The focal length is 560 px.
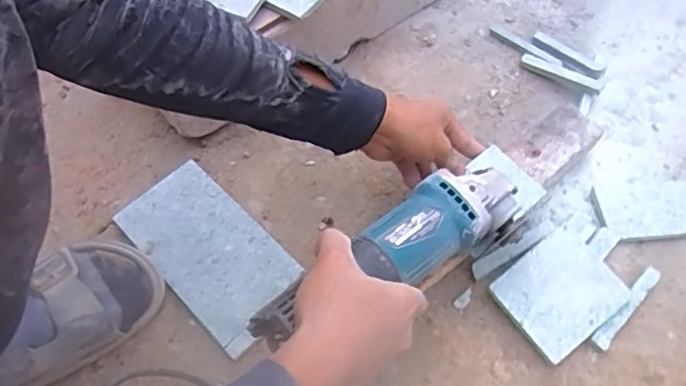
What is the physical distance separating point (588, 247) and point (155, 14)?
0.42 m

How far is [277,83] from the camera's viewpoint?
0.42 metres

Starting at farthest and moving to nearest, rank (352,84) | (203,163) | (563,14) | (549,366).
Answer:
(563,14) > (203,163) > (549,366) > (352,84)

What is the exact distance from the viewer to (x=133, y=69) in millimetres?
368

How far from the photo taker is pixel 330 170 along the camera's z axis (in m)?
0.61

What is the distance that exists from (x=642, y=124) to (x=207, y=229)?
501 millimetres

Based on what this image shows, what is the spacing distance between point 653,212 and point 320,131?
1.170ft

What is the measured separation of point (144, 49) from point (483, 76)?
43.7 centimetres

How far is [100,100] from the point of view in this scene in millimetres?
669

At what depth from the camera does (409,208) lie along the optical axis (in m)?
0.45

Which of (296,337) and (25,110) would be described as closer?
(25,110)

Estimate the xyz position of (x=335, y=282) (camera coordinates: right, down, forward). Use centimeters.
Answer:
(-0.5, 5.7, 35.9)

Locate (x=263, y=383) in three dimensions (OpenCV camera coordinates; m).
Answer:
(-0.042, 0.101, 0.304)

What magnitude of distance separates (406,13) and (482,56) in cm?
11.7

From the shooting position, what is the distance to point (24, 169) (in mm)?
284

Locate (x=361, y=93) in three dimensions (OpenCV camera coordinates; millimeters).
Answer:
(15, -82, 457)

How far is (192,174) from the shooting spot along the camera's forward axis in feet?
1.97

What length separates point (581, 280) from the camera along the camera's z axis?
512 millimetres

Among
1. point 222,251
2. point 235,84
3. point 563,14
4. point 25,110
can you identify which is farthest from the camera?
point 563,14

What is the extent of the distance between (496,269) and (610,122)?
0.834 ft

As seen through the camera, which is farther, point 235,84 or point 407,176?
point 407,176

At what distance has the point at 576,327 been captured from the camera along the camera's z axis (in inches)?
19.59

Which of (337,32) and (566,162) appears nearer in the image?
(566,162)
